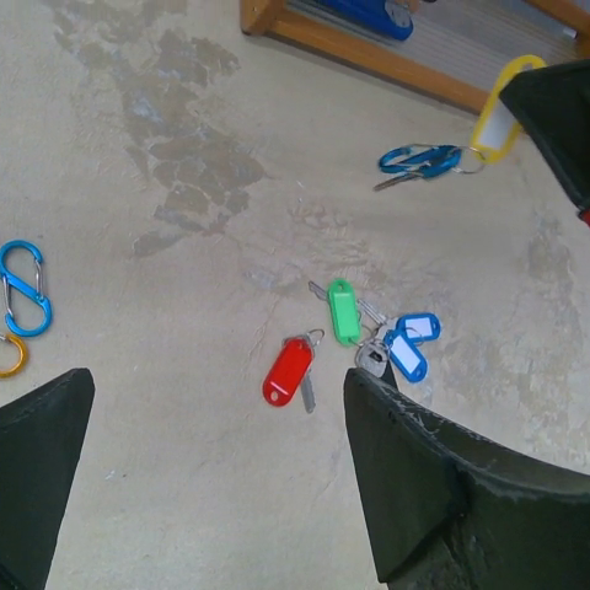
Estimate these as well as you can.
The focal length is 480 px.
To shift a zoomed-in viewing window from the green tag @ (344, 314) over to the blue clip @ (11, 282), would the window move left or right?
Left
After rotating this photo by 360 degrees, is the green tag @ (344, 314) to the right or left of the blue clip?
Right
